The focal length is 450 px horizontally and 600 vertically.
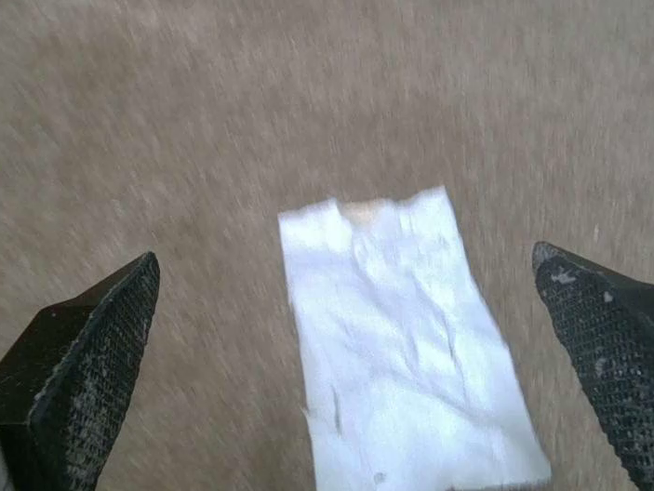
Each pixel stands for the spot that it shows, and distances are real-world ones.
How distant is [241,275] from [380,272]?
0.255 feet

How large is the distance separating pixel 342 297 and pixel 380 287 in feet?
0.073

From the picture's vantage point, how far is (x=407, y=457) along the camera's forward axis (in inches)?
8.24

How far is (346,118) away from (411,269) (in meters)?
0.096

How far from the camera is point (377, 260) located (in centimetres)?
26.0

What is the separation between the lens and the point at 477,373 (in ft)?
0.760

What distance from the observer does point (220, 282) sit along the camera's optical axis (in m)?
0.246

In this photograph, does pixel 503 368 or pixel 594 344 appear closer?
pixel 594 344

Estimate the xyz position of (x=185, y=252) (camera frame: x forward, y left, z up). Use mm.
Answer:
(251, 80, -3)

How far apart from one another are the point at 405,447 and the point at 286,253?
102 mm

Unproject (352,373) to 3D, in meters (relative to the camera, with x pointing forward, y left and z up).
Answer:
(0.227, -0.012, -0.048)

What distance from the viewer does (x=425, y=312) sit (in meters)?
0.247

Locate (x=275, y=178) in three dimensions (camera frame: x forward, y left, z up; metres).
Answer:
(0.281, 0.032, 0.031)

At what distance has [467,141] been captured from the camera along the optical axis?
307mm

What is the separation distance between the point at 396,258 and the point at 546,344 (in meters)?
0.085

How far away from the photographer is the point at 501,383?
0.751 feet

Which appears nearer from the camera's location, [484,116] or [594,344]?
[594,344]

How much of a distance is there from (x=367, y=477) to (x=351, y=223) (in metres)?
0.110

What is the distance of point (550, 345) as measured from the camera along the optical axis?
23.9cm

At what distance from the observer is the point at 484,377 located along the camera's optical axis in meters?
0.231
